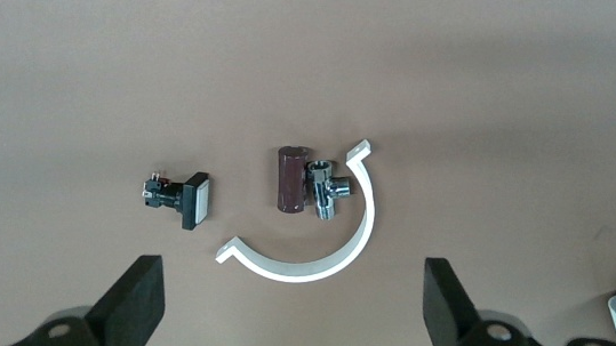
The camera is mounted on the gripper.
**Question:** From the tips of the fingers, how far forward along the approach axis is the small metal fitting near column 329, row 188? I need it in cm. Answer in JSON.
**Answer:** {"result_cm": 27.3}

**Question:** Please say distance from gripper finger tip until the dark cylinder near column 293, row 155. I need it in cm. Answer in JSON.
**Answer:** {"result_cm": 26.1}

**Question:** how much do we shift the wrist sideways to center the fingers on the small metal fitting near column 329, row 188
I need it in cm. Answer in JSON. Use signs: + is right.
**Answer:** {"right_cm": 1.8}

